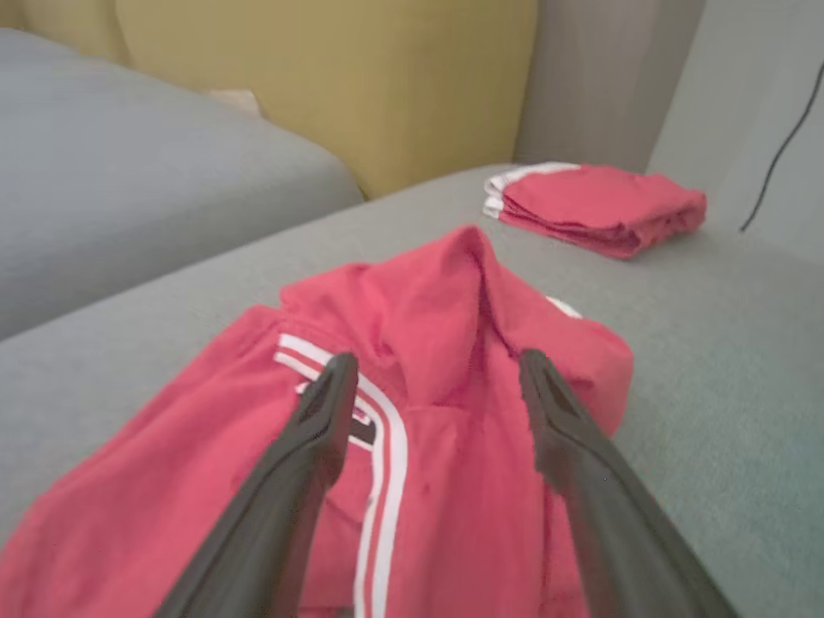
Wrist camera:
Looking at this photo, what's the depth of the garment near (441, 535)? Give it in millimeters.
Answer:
119mm
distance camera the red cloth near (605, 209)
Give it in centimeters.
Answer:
37.5cm
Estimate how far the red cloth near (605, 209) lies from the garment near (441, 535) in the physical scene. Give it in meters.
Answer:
0.340m
